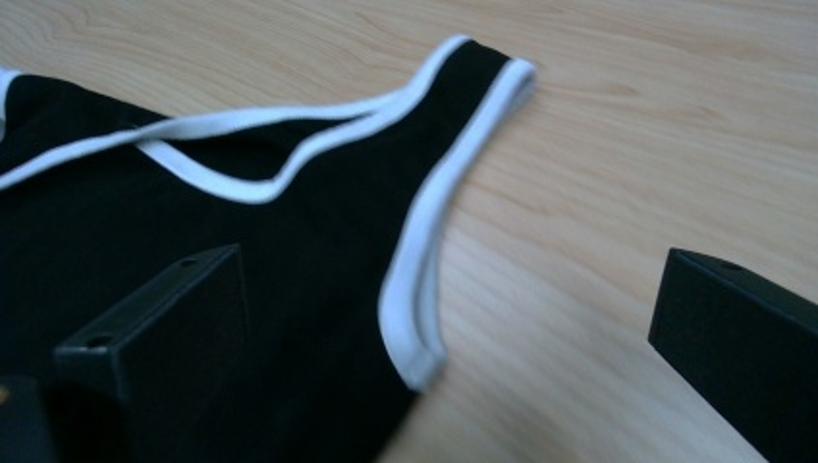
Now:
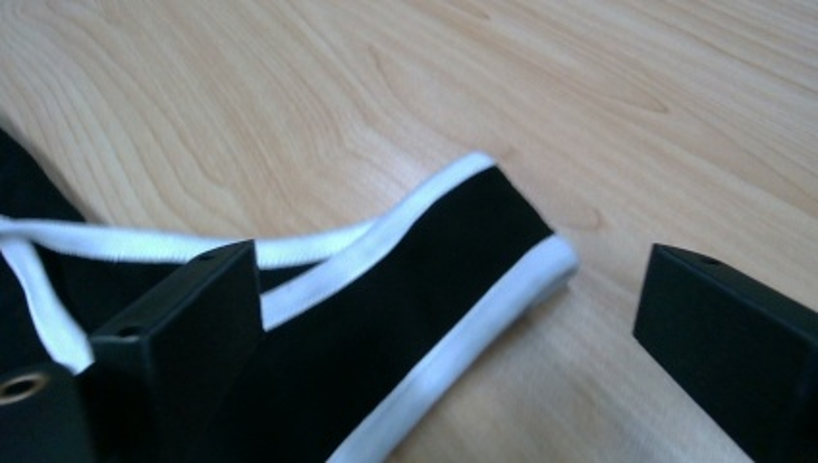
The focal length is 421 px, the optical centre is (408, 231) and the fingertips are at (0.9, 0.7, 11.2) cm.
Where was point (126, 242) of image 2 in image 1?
[252, 115]
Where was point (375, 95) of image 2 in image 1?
[373, 36]
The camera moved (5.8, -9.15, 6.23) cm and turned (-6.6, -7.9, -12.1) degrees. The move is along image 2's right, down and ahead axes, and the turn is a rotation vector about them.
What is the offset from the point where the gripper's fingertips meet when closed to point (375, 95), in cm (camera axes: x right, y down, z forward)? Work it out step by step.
Same point in image 1: (373, 36)
Lens distortion: small
Corrected for the turn = (373, 36) rotated by (6.6, 7.9, 12.1) degrees = (480, -24)
Disparity in y = -24 − 95 = -119 px
Pixels from centre = -24 − 231 = -255 px
Depth = (focal length × move down − pixels from centre × move ahead) / disparity = (421 × (-9.15) − (-255) × 6.23) / (-119) = (-3852.15 − (-1588.65)) / (-119) = -2263.5 / (-119) = 19.0 cm
Right of the camera = (x − centre x) × depth / focal length = (375 − 408) × 19.0 / 421 = -1.5 cm
Down from the camera = (y − centre y) × depth / focal length = (95 − 231) × 19.0 / 421 = -6.1 cm
Offset = (right, down, depth) − fingertips = (-1.5, -6.1, 19.0) − (0.9, 0.7, 11.2) = (-2.4, -6.8, 7.8) cm
Would the fingertips close on that exact spot? no
